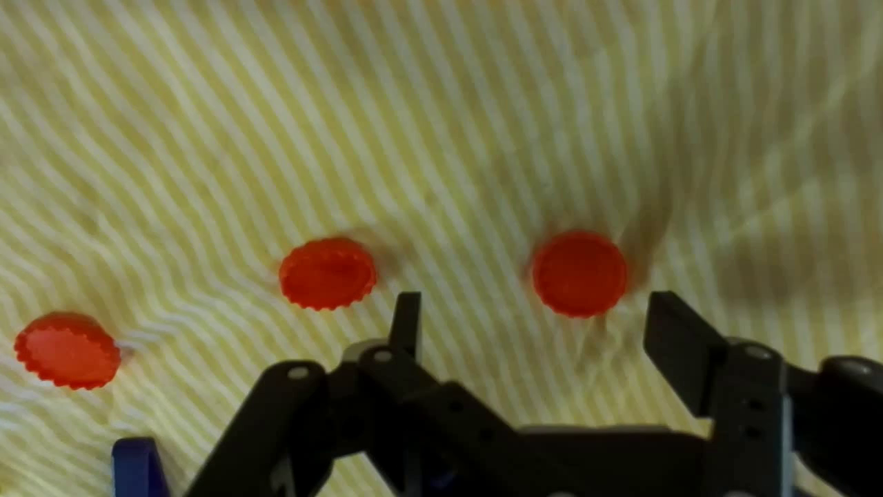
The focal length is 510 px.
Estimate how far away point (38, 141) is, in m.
0.148
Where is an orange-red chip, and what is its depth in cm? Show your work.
Position in the image: (581, 277)
Opposite edges: (532, 274), (626, 274)
Apparent size = 626 - 532 = 94 px
Actual size ≈ 3.1 cm
Distance from the camera = focal length * actual size / apparent size = 510 * 3.1 / 94 = 16.8 cm
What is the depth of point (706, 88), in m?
0.141
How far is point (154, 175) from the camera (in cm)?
15.4
